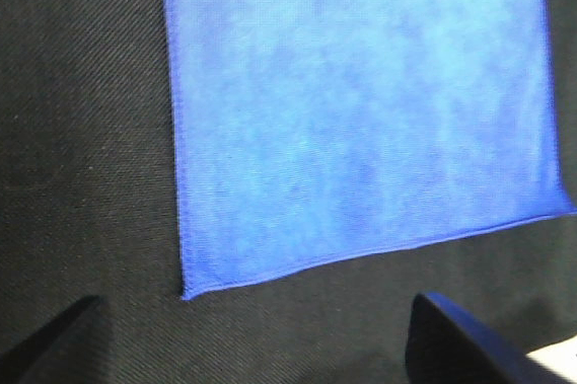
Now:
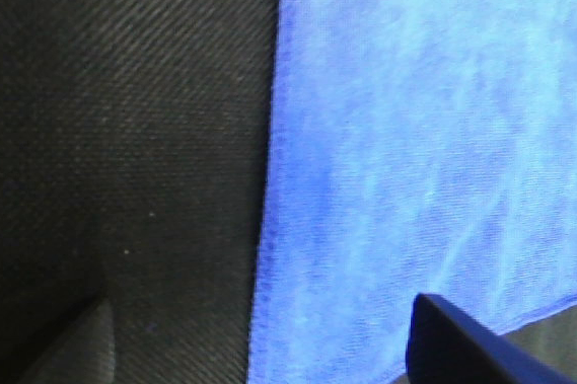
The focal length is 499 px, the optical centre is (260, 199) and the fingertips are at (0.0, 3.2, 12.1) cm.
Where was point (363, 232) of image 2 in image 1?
[252, 165]
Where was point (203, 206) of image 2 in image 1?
[135, 145]
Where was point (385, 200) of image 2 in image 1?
[266, 145]
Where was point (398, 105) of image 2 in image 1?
[262, 85]
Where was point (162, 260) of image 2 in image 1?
[114, 175]
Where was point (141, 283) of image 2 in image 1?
[102, 187]
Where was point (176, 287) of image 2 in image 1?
[125, 191]
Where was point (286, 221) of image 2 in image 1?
[191, 155]
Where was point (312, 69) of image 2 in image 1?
[194, 64]
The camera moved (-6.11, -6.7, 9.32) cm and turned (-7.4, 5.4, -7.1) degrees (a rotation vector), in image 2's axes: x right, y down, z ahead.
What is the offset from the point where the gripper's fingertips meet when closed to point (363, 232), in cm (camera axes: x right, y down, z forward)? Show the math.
In image 1: (252, 165)
Lens distortion: small
Without the rotation = (252, 165) rotated by (7.4, -5.4, 7.1) degrees = (213, 95)
Parallax in x = 213 − 363 = -150 px
Pixels from centre = 213 − 260 = -47 px
Depth = (focal length × move right − pixels from centre × move ahead) ÷ parallax = (499 × (-6.11) − (-47) × 9.32) ÷ (-150) = (-3048.89 − (-438.04)) ÷ (-150) = -2610.85 ÷ (-150) = 17.4 cm
Right of the camera = (x − centre x) × depth ÷ focal length = (363 − 260) × 17.4 ÷ 499 = 3.6 cm
Down from the camera = (y − centre y) × depth ÷ focal length = (232 − 199) × 17.4 ÷ 499 = 1.2 cm
From the fingertips = (right, down, depth) − fingertips = (3.6, 1.2, 17.4) − (0.0, 3.2, 12.1) = (3.6, -2.0, 5.3) cm
Between the fingers? no
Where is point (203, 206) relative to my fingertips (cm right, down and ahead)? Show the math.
In image 1: (135, 145)
Lens distortion: small
Without the rotation = (135, 145) rotated by (7.4, -5.4, 7.1) degrees = (92, 57)
Parallax in y = 57 − 206 = -149 px
Pixels from centre = 57 − 199 = -142 px
Depth = (focal length × move down − pixels from centre × move ahead) ÷ parallax = (499 × (-6.7) − (-142) × 9.32) ÷ (-149) = (-3343.3 − (-1323.44)) ÷ (-149) = -2019.86 ÷ (-149) = 13.6 cm
Right of the camera = (x − centre x) × depth ÷ focal length = (203 − 260) × 13.6 ÷ 499 = -1.6 cm
Down from the camera = (y − centre y) × depth ÷ focal length = (206 − 199) × 13.6 ÷ 499 = 0.2 cm
From the fingertips = (right, down, depth) − fingertips = (-1.6, 0.2, 13.6) − (0.0, 3.2, 12.1) = (-1.6, -3.0, 1.5) cm
Between the fingers? no
